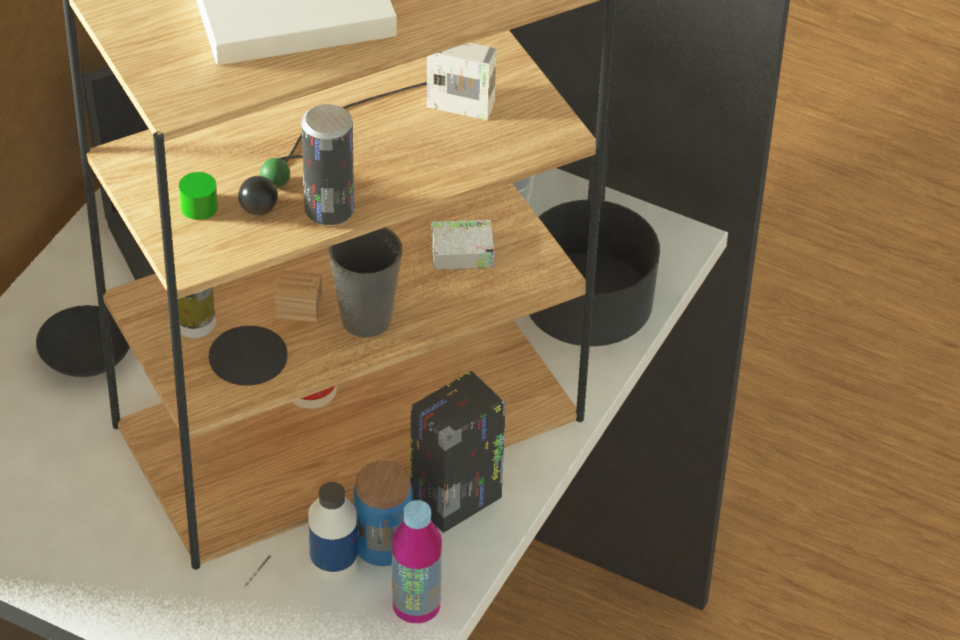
How far into the scene is the coaster near <248, 355>, counting from the camera? Answer in m.
Around 3.06 m.
How far is the block near <298, 295> located from the bottle near <332, 533>? Answer in m.
approx 0.27 m
Tell me the width of the box near <457, 450> in the real world. Answer in m.
Best guess: 0.11 m.
What's the grasp width for the bottle near <332, 533>? Answer in m.
Around 0.05 m, I'd say.
I'd like to know the width of the block near <298, 295>. Answer in m.
Approximately 0.05 m.
The coaster near <248, 355> — how wide is it in reality? Answer in m.
It measures about 0.09 m.
